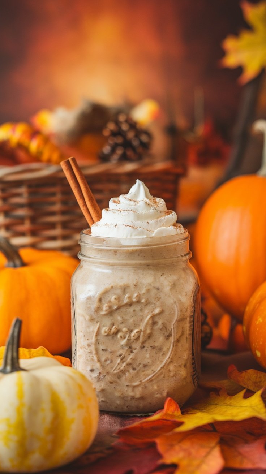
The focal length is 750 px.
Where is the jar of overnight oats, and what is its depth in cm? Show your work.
Position in the image: (136, 308)
Opposite edges: (136, 183), (140, 413)
Span in the image = √((140 - 136)² + (413 - 183)²) = 230 px
Actual span ≈ 14.2 cm
Distance from the camera = focal length · actual span / span in the image = 750 · 14.2 / 230 = 46.3 cm
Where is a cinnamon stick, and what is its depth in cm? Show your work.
Position in the image: (81, 190)
Opposite edges: (67, 159), (96, 222)
Span in the image = √((96 - 67)² + (222 - 159)²) = 69 px
Actual span ≈ 4.8 cm
Distance from the camera = focal length · actual span / span in the image = 750 · 4.8 / 69 = 52.2 cm
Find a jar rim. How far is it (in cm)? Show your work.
Position in the image: (130, 241)
Opposite edges: (78, 241), (189, 238)
Span in the image = √((189 - 78)² + (241 - 238)²) = 111 px
Actual span ≈ 6.9 cm
Distance from the camera = focal length · actual span / span in the image = 750 · 6.9 / 111 = 46.6 cm
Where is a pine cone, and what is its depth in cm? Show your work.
Position in the image: (124, 140)
Opposite edges: (99, 153), (147, 130)
Span in the image = √((147 - 99)² + (153 - 130)²) = 53 px
Actual span ≈ 5.1 cm
Distance from the camera = focal length · actual span / span in the image = 750 · 5.1 / 53 = 72.2 cm
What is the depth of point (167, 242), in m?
0.469
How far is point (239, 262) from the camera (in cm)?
63.1
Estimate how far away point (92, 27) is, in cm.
96.0
